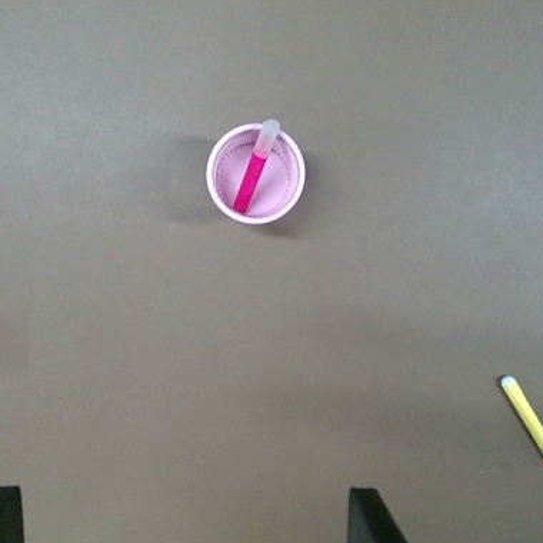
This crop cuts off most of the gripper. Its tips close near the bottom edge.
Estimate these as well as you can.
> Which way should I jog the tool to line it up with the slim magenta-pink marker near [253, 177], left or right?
Right.
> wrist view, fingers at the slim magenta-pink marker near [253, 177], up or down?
Up.
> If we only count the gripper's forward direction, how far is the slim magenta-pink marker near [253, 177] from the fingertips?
39.1 centimeters.
